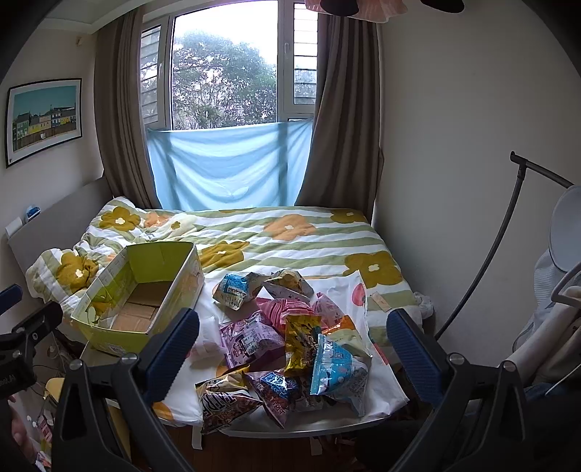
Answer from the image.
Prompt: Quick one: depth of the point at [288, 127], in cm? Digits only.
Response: 170.4

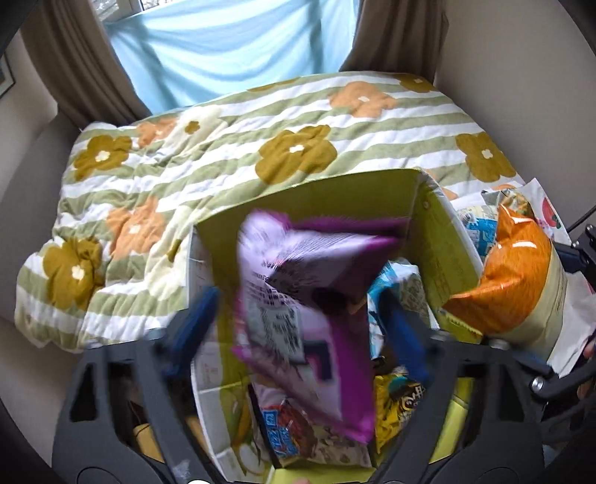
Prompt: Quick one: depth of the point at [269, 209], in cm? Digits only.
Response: 26.6

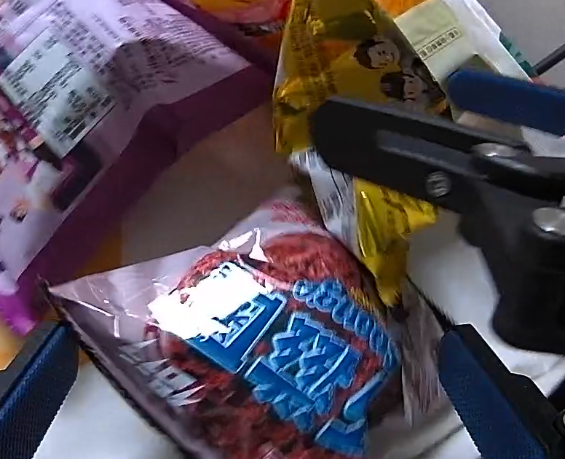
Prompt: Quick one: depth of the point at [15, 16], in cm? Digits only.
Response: 15.6

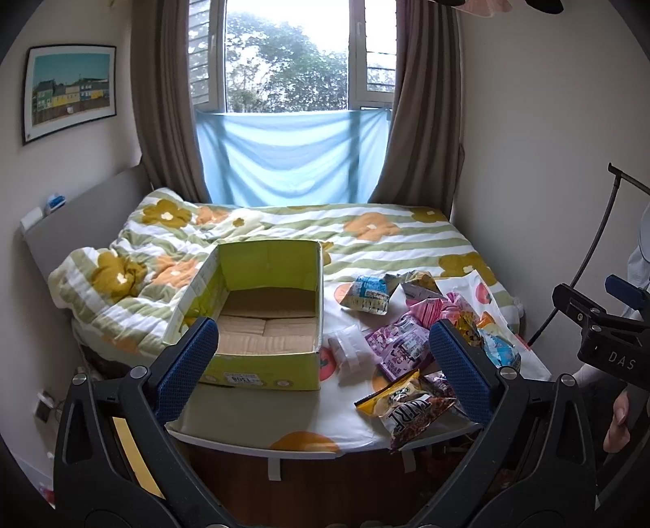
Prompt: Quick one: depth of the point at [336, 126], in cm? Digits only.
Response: 175.1

